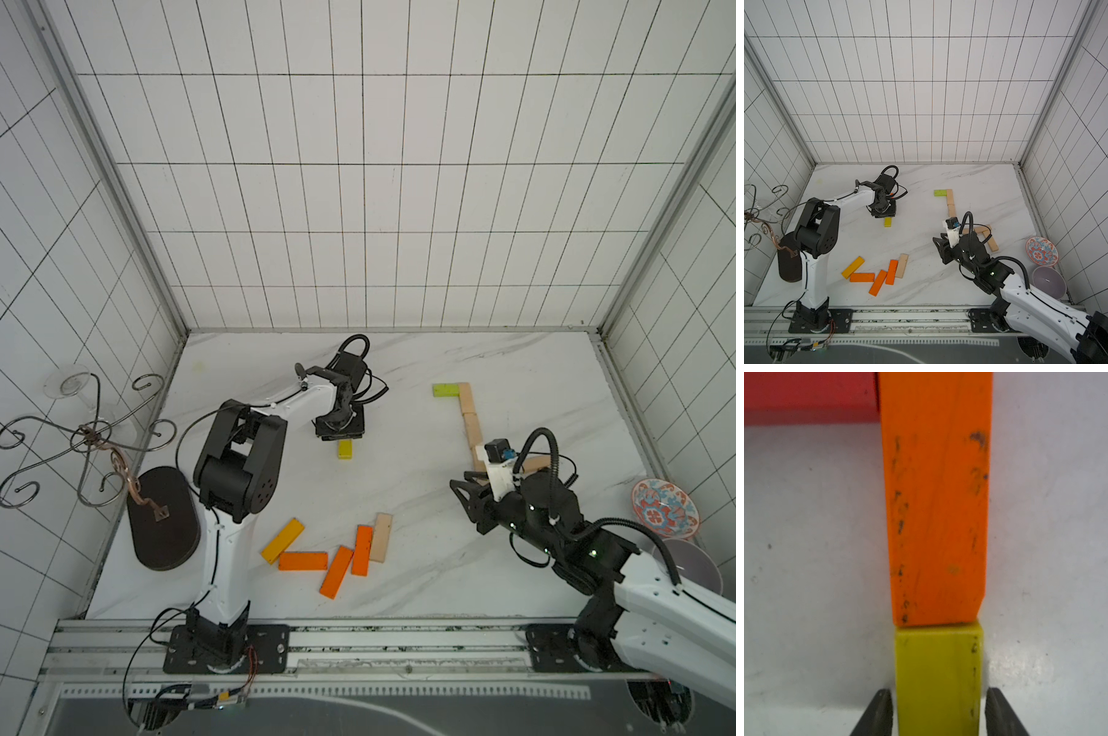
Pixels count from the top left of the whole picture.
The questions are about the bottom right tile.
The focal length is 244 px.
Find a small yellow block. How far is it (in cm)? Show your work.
Location: (936, 673)
Opposite edges: (896, 699), (980, 699)
Size in the image = 980 − 896 = 84 px
Actual size ≈ 2.7 cm
Distance from the camera = focal length × actual size / size in the image = 244 × 2.7 / 84 = 7.8 cm
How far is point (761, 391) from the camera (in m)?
0.054
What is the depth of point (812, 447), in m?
0.070
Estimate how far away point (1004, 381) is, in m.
0.069
